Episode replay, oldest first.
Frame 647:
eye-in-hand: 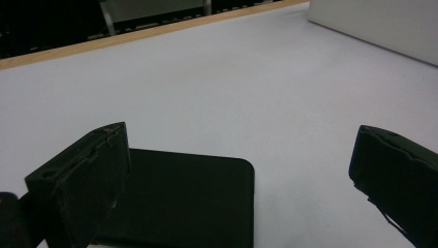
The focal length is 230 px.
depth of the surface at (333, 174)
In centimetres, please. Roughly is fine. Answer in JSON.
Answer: {"result_cm": 19}
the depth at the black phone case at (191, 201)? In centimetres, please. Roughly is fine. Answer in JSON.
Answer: {"result_cm": 16}
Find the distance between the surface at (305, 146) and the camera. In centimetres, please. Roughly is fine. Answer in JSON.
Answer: {"result_cm": 21}
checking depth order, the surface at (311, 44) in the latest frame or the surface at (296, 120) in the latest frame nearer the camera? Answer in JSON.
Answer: {"result": "surface at (296, 120) in the latest frame"}
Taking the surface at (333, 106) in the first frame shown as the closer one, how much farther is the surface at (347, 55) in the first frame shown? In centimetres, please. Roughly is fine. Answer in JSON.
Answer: {"result_cm": 9}
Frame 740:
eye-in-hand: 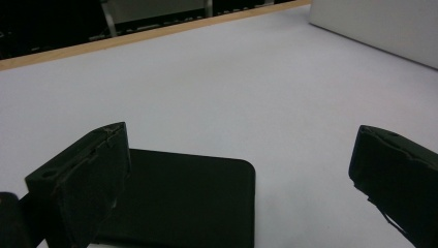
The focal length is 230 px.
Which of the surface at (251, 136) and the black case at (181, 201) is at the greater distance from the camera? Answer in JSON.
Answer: {"result": "surface at (251, 136)"}
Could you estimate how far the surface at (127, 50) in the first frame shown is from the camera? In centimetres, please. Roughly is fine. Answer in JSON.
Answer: {"result_cm": 36}
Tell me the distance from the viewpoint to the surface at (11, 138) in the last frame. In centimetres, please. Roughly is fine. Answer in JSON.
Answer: {"result_cm": 22}
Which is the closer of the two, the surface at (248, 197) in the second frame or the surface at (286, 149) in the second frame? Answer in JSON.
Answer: {"result": "surface at (248, 197) in the second frame"}
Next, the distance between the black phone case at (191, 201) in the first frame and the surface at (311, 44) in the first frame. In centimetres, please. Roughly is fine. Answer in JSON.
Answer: {"result_cm": 33}
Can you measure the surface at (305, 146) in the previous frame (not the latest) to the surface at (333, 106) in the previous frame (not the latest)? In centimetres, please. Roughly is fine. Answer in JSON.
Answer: {"result_cm": 8}
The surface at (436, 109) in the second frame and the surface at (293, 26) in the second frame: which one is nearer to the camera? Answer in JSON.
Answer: {"result": "surface at (436, 109) in the second frame"}
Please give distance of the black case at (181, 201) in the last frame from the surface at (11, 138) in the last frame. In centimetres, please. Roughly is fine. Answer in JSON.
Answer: {"result_cm": 19}
